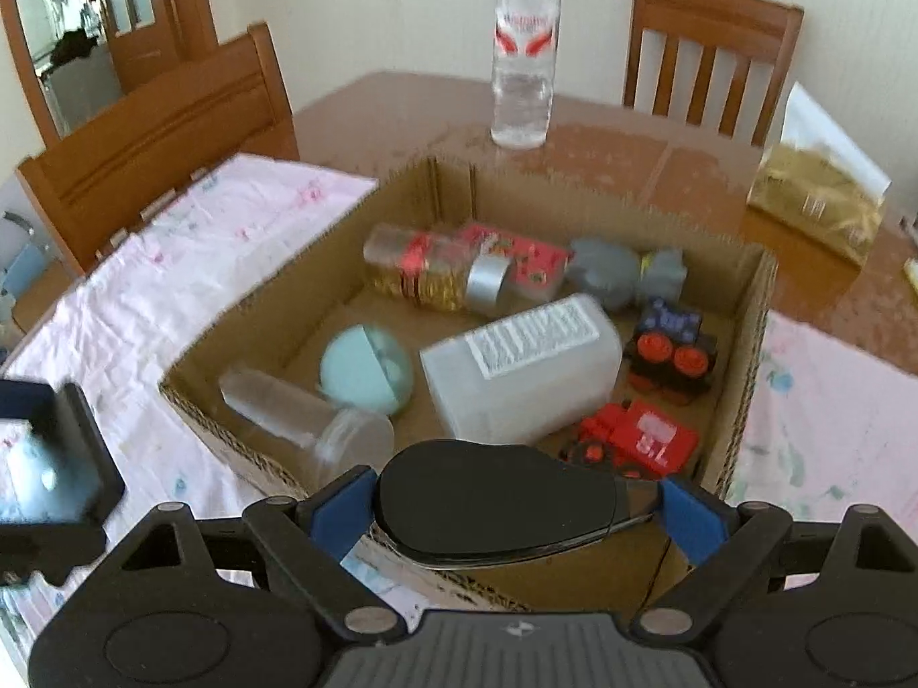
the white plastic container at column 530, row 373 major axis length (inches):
3
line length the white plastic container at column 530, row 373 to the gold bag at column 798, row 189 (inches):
14
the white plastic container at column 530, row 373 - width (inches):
2
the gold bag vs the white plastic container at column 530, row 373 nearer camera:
white plastic container
